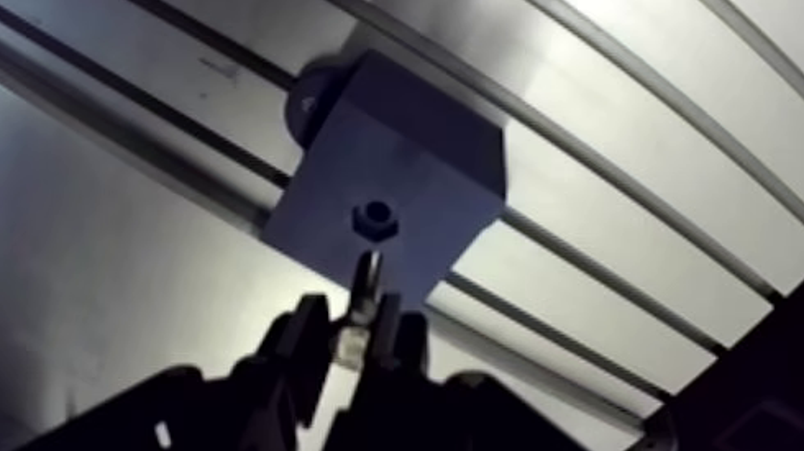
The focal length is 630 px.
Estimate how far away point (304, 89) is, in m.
0.28
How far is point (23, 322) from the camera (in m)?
0.37
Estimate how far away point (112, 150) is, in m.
0.30
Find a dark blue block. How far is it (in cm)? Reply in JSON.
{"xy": [401, 164], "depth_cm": 23.2}
